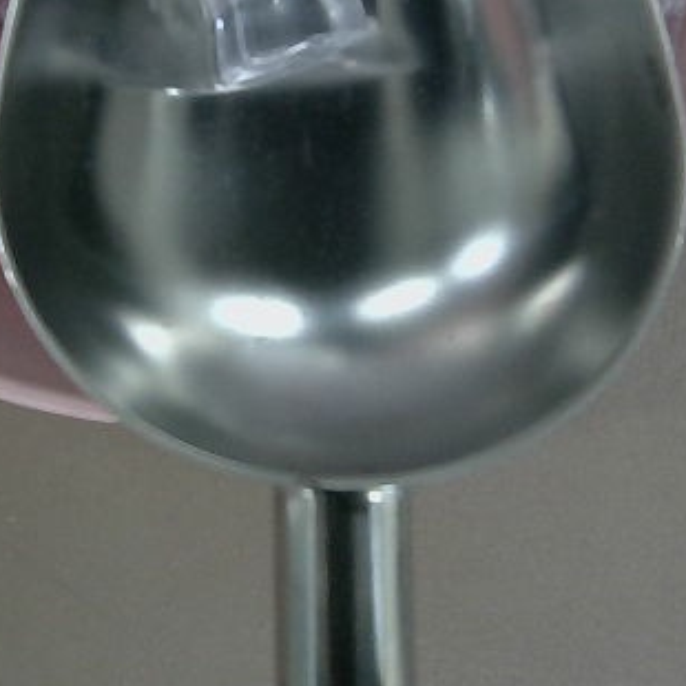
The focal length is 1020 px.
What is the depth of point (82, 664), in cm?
26.6
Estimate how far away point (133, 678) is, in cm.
26.7
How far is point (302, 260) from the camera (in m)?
0.145
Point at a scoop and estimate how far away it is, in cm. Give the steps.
Position in the image: (346, 275)
Edge pixels: (11, 284), (685, 166)
Apparent span = √((685 - 11)² + (284 - 166)²) = 684 px
True span ≈ 9.3 cm
Depth = focal length × true span / apparent span = 1020 × 9.3 / 684 = 13.9 cm
